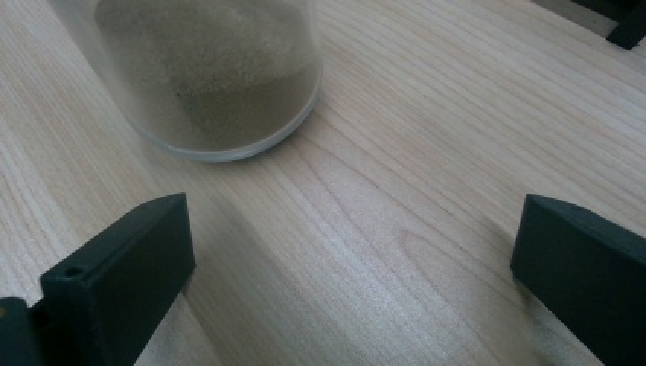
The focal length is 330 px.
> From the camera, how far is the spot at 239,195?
3.3 inches
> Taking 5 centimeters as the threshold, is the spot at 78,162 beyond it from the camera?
yes
